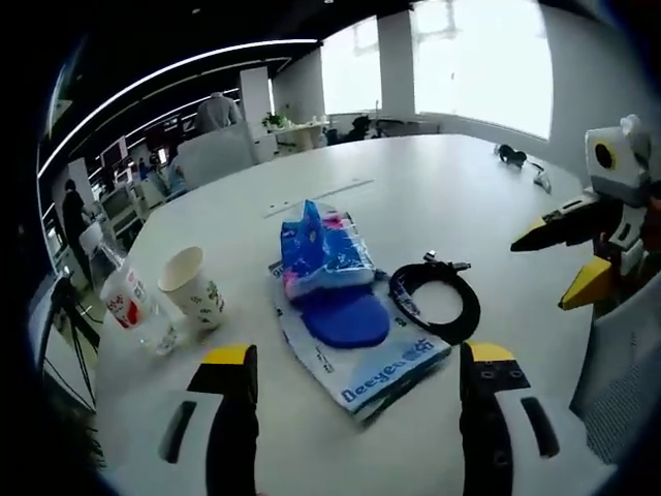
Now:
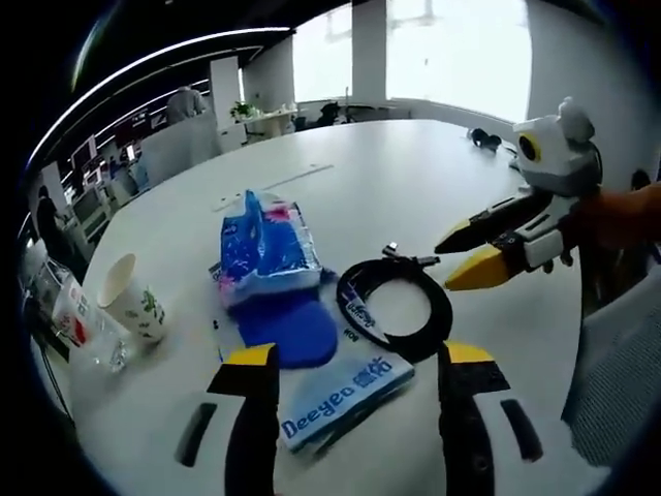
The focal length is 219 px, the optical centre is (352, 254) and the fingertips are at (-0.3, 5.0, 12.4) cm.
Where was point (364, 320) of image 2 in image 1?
[411, 310]
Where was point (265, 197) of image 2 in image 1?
[321, 207]
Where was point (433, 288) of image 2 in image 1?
[464, 288]
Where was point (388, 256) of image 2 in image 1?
[428, 261]
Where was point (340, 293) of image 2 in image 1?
[391, 289]
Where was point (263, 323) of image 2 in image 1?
[325, 312]
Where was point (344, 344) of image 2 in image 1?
[394, 329]
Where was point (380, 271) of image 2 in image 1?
[421, 273]
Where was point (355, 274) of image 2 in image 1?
[402, 274]
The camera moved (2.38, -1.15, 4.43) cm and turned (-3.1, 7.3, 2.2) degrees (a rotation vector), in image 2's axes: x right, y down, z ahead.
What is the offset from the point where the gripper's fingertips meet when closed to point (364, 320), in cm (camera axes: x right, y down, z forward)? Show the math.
Same point in image 1: (411, 310)
Lens distortion: small
With the camera's turn undone = (411, 310) rotated by (3.1, -7.3, -2.2) degrees = (383, 295)
Disparity in y = 295 - 320 = -25 px
Pixels from centre = 295 - 254 = 41 px
Depth = (focal length * move down - pixels from centre * move ahead) / disparity = (219 * (-1.15) - 41 * 4.43) / (-25) = (-251.85 - 181.63) / (-25) = -433.48 / (-25) = 17.3 cm
Right of the camera ~ 1.0 cm
Down from the camera ~ 5.5 cm
From the fingertips = (right, down, depth) - fingertips = (1.0, 5.5, 17.3) - (-0.3, 5.0, 12.4) = (1.3, 0.5, 4.9) cm
Would the fingertips close on that exact spot? no
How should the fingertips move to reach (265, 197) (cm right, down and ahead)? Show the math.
Same point in image 1: (321, 207)
Lens distortion: too large to triangulate
Depth ~ 25.8 cm
Right of the camera ~ -11.0 cm
Down from the camera ~ -7.2 cm
From the fingertips = (right, down, depth) - fingertips = (-11.0, -7.2, 25.8) - (-0.3, 5.0, 12.4) = (-10.7, -12.2, 13.4) cm
Would the fingertips close on that exact spot? no
